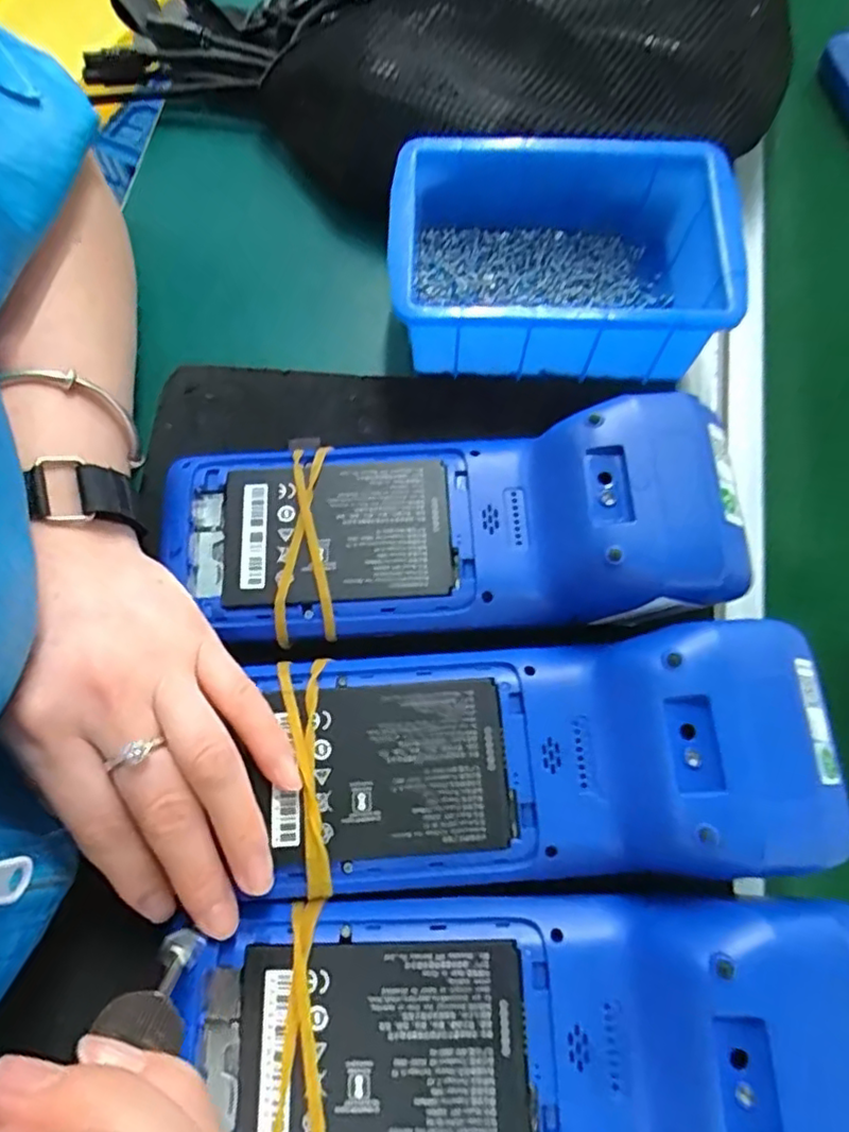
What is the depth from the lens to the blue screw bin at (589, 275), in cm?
30.3
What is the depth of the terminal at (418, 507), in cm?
25.9
